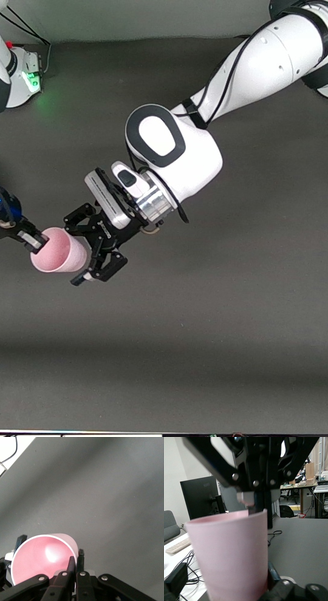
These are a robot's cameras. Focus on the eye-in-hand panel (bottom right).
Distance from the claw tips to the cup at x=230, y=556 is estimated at 77 millimetres.
